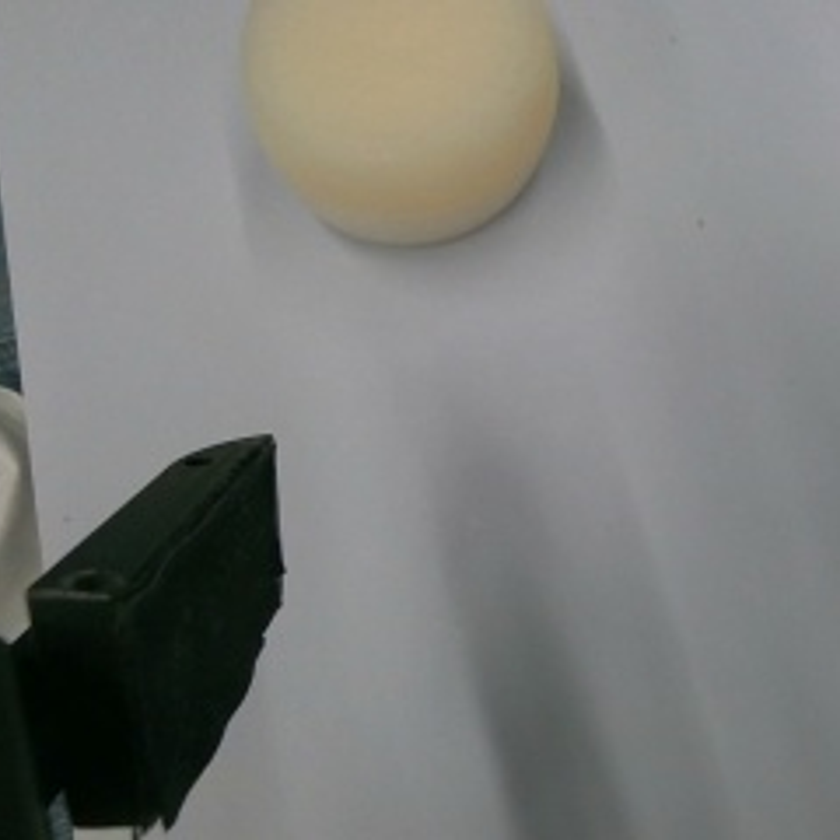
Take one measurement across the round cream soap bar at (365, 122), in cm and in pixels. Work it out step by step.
Real size ≈ 6.0 cm
Opposite edges: (253, 122), (554, 122)
Size in the image = 554 − 253 = 301 px
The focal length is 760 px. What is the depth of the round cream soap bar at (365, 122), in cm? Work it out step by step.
Distance from the camera = focal length × real size ÷ size in the image = 760 × 6.0 ÷ 301 = 15.1 cm
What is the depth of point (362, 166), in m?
0.14
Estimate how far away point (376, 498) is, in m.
0.16
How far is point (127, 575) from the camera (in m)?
0.06
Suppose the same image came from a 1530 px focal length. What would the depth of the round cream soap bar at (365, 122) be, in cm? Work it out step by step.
Distance from the camera = focal length × real size ÷ size in the image = 1530 × 6.0 ÷ 301 = 30.5 cm
